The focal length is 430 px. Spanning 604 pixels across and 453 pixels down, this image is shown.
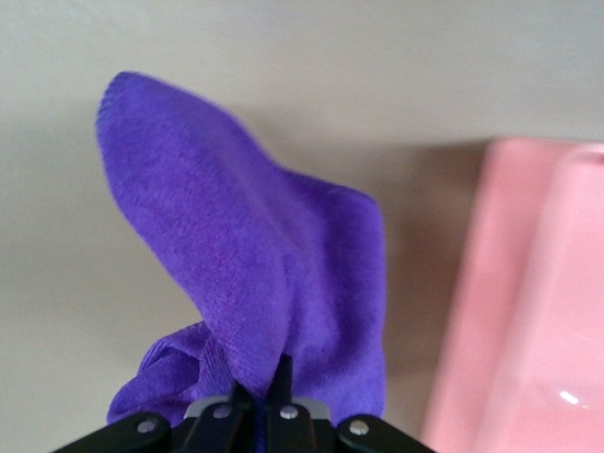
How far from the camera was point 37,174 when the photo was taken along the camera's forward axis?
0.965 ft

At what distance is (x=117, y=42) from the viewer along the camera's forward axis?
0.873ft

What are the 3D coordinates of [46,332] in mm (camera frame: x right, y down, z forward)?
(-207, 86, 337)

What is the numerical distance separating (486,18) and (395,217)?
0.458 ft

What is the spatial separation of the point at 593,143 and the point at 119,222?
33.8cm

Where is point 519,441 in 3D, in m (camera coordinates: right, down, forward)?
(0.194, 0.192, 0.377)

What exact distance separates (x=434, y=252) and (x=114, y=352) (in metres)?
0.269

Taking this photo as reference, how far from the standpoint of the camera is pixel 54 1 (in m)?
0.258

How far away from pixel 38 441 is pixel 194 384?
0.312m

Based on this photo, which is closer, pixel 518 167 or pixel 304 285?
pixel 304 285

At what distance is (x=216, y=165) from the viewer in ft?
0.503

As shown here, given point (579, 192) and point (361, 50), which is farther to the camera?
point (579, 192)

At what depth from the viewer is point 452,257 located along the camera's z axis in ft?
1.045

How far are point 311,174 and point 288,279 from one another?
0.149 m

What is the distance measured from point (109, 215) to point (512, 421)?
1.233ft

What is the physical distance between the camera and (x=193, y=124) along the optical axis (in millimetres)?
158

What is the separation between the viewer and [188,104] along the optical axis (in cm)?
16.3

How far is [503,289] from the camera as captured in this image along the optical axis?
25.7cm

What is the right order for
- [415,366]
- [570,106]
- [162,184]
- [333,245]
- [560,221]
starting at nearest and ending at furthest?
[162,184], [333,245], [570,106], [560,221], [415,366]

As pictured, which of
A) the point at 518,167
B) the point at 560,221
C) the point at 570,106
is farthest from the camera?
the point at 560,221

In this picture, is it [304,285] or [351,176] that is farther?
[351,176]

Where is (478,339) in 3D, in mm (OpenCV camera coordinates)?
(121, 77, 290)

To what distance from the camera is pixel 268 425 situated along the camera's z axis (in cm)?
11.2
